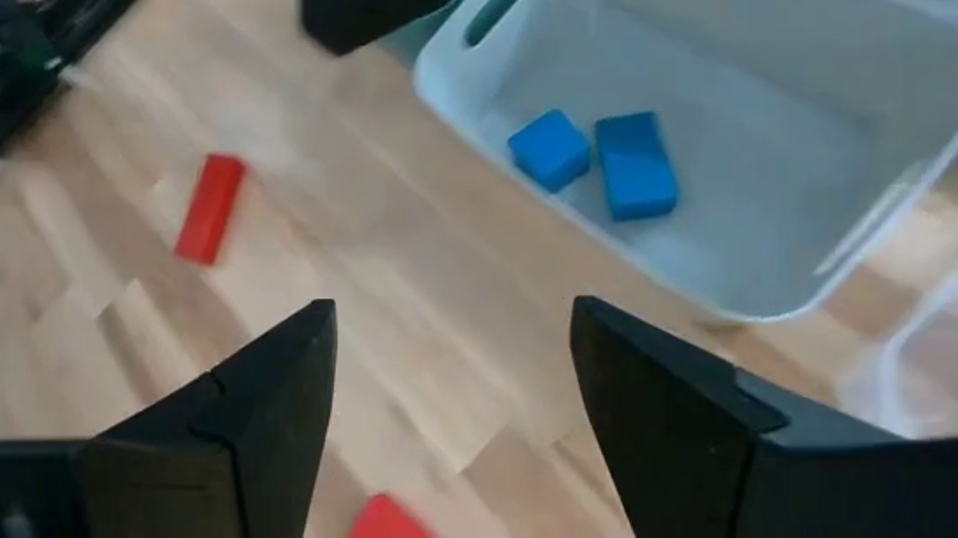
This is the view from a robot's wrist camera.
fingertips to the red bar @ (222, 174) along approach axis ... 278 mm
the red bar @ (222, 174) lateral offset ... left 138 mm
